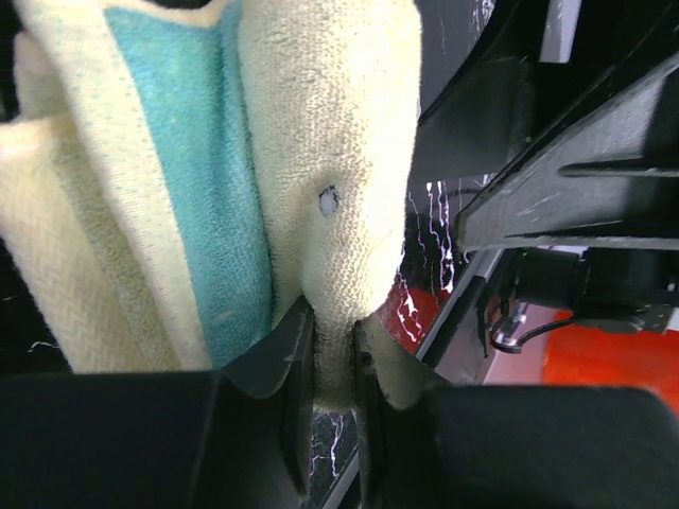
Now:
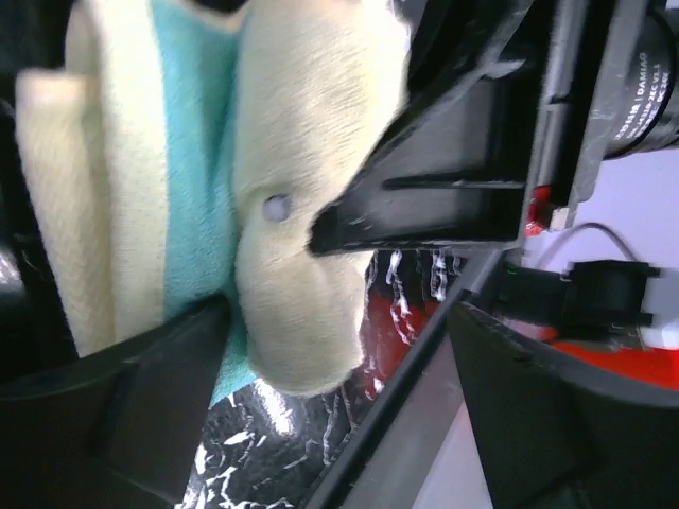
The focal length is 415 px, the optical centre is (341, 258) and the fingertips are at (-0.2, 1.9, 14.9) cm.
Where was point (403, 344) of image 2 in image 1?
[412, 342]
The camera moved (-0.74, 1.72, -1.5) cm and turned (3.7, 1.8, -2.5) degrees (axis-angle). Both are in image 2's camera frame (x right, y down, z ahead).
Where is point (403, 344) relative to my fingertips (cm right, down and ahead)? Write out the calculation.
Match in image 1: (412, 342)
Lens distortion: small
Without the rotation = (412, 342) rotated by (-3.7, -1.8, 2.5) degrees = (395, 373)
Shift in y = 373 - 344 = 29 px
Pixels from centre = 373 - 258 = 115 px
Depth = (focal length × move down - pixels from centre × move ahead) / shift = (415 × 1.72 - 115 × (-1.5)) / 29 = (713.8 - (-172.5)) / 29 = 886.3 / 29 = 30.6 cm
Right of the camera = (x - centre x) × depth / focal length = (403 - 341) × 30.6 / 415 = 4.6 cm
Down from the camera = (y - centre y) × depth / focal length = (344 - 258) × 30.6 / 415 = 6.3 cm
Offset = (right, down, depth) - fingertips = (4.6, 6.3, 30.6) - (-0.2, 1.9, 14.9) = (4.8, 4.4, 15.7) cm
Between the fingers? no
